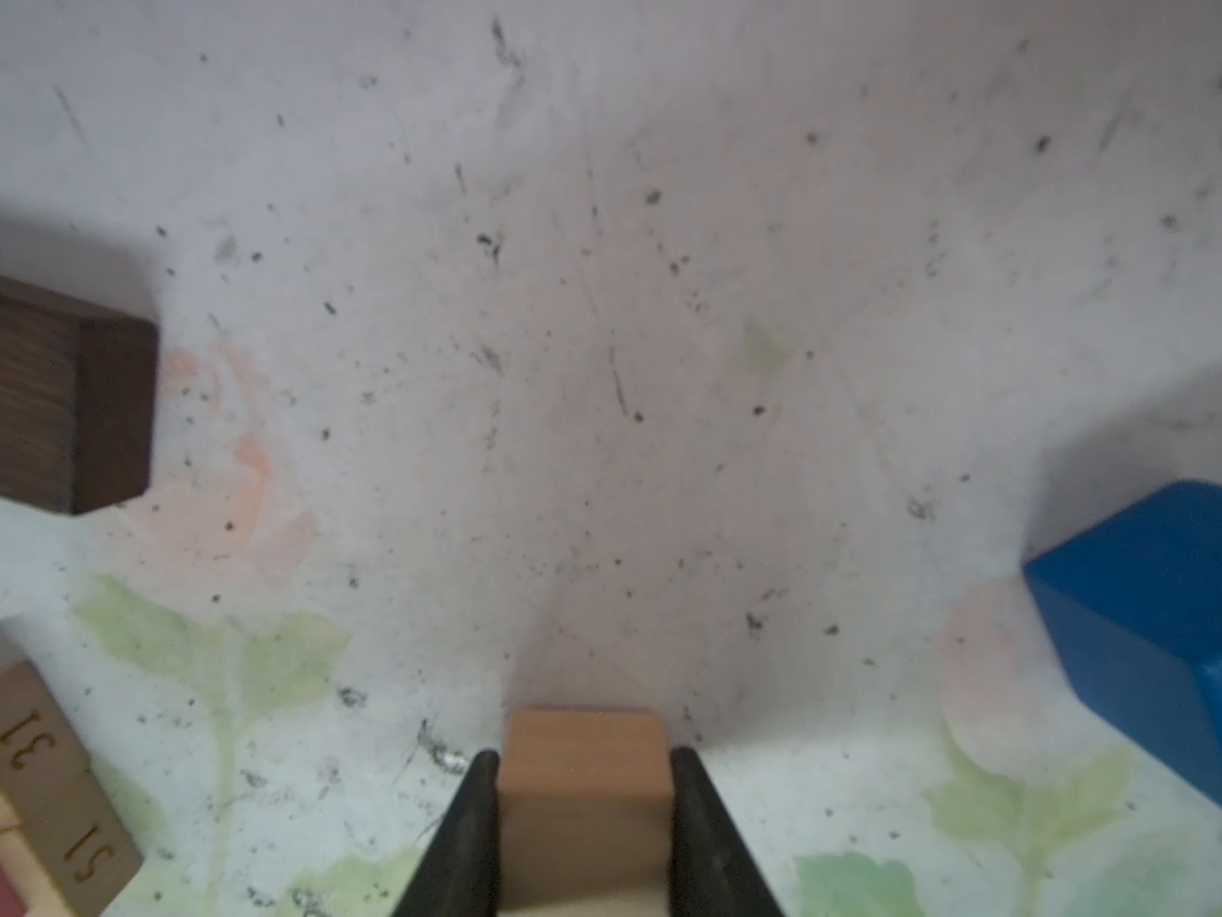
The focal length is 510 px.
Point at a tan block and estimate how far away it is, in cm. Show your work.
Location: (586, 794)
Endpoints: (499, 810), (673, 804)
Span in the image = sqrt((673 - 499)^2 + (810 - 804)^2) = 174 px
Physical span ≈ 2.7 cm
Depth = focal length * physical span / span in the image = 510 * 2.7 / 174 = 7.9 cm
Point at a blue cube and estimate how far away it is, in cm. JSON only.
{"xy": [1188, 597], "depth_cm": 7.3}
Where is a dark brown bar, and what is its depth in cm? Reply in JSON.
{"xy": [11, 377], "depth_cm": 7.5}
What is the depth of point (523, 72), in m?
0.08
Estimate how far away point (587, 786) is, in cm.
8.1
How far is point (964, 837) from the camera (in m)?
0.11
